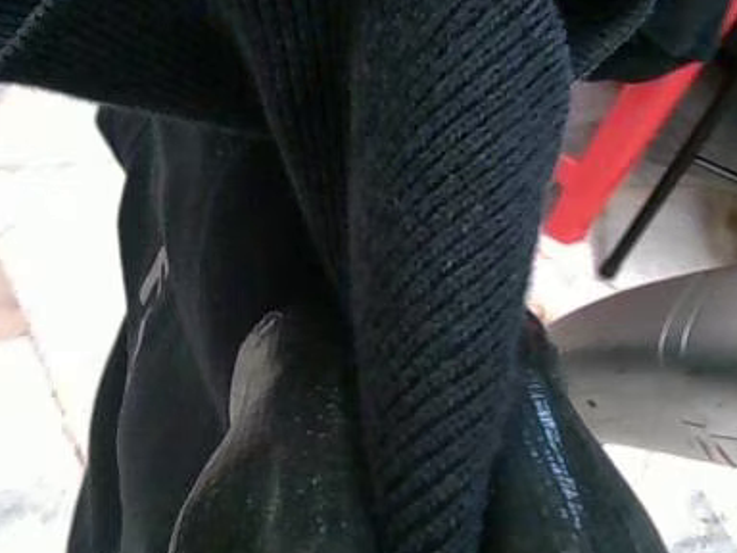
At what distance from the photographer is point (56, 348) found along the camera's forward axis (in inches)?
33.14

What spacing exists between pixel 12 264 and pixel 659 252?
0.839 m

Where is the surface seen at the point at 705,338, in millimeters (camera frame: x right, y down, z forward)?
(154, 29, 362)

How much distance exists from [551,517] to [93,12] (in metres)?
0.057

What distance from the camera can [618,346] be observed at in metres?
0.406

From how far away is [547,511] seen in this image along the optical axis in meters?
0.056

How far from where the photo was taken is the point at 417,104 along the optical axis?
0.058 m

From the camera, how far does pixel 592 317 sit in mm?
438

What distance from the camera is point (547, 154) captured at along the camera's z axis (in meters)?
0.060

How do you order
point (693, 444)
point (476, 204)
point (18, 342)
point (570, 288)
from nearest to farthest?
point (476, 204)
point (693, 444)
point (18, 342)
point (570, 288)

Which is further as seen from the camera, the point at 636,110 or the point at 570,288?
the point at 570,288

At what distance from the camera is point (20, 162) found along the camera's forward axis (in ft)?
3.054

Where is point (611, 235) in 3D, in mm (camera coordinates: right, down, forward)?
(331, -56, 1078)

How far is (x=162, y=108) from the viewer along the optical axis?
0.079m

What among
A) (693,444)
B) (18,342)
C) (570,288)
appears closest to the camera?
(693,444)

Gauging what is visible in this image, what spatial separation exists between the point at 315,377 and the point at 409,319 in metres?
0.011

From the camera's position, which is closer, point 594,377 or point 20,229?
point 594,377

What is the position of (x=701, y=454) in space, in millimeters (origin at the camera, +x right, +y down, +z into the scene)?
(167, 89, 397)

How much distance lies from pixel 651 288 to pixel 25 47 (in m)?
0.386

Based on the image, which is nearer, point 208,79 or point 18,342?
point 208,79

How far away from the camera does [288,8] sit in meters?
0.063

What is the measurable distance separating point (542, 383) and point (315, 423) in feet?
0.063

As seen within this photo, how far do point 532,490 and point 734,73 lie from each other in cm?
98.9
